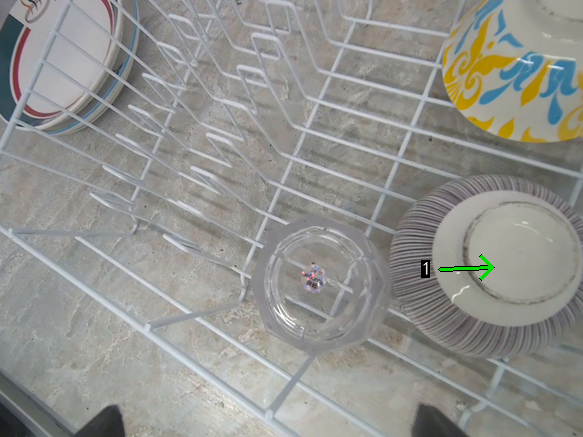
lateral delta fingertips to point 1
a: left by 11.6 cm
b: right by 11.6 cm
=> b: right by 11.6 cm
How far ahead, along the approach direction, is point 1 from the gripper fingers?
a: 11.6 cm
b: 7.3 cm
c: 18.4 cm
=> b: 7.3 cm
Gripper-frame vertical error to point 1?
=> up by 0.9 cm
